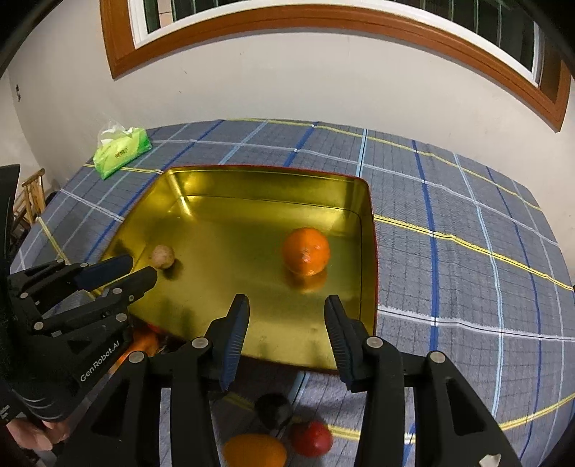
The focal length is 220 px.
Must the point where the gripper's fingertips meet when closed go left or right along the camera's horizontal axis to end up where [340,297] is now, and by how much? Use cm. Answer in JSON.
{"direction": "right", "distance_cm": 4.5}

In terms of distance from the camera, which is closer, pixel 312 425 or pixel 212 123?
pixel 312 425

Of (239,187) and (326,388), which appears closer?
(326,388)

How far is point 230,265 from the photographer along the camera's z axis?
0.677ft

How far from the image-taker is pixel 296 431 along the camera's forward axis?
4.18 inches

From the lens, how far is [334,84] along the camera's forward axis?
0.426m

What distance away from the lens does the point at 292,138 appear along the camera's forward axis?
361 mm

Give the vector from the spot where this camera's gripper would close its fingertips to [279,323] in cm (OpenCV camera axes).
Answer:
(-0.7, 2.8, 4.2)

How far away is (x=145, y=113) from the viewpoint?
590 millimetres

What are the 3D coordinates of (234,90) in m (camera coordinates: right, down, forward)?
(-0.146, -0.427, 0.495)

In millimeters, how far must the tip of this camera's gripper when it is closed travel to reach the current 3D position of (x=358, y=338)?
56

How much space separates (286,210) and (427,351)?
0.204m

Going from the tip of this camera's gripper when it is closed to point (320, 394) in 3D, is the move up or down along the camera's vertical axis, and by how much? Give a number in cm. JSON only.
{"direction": "down", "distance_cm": 7.5}

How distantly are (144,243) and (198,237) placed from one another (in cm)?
7.0

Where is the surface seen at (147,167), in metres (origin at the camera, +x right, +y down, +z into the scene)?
(-0.266, -0.147, 0.344)

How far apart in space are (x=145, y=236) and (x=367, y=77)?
54.9 centimetres

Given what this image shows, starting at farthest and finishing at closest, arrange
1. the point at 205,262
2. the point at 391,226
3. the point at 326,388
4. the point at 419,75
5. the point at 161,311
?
1. the point at 419,75
2. the point at 391,226
3. the point at 205,262
4. the point at 161,311
5. the point at 326,388

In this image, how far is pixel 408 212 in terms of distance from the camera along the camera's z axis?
0.244 m

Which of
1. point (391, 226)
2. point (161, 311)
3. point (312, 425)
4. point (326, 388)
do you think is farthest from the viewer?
point (391, 226)

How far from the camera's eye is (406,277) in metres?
0.191

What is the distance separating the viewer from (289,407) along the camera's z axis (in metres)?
0.119

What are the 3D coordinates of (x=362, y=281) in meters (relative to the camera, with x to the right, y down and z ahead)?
(0.066, 0.033, 0.183)

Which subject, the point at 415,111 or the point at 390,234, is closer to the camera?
the point at 390,234

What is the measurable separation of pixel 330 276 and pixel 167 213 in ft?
0.695

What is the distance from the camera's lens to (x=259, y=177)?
231 mm

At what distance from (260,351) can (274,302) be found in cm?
4.3
